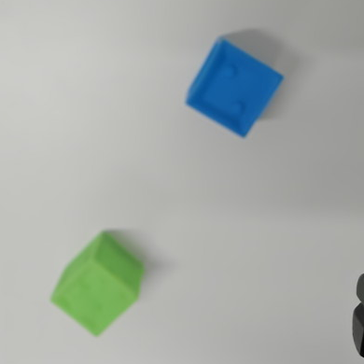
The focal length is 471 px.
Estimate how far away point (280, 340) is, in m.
0.47
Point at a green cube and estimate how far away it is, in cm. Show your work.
Position in the image: (98, 283)
Edges: (70, 316), (131, 252)
Span in pixels = sqrt((131 - 70)**2 + (316 - 252)**2) = 88 px
Physical span ~ 7.6 cm
Depth = focal length * physical span / span in pixels = 471 * 7.6 / 88 = 40.7 cm
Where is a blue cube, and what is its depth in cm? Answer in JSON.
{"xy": [234, 86], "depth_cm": 35.3}
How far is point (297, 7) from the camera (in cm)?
38.2
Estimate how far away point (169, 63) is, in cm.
39.7
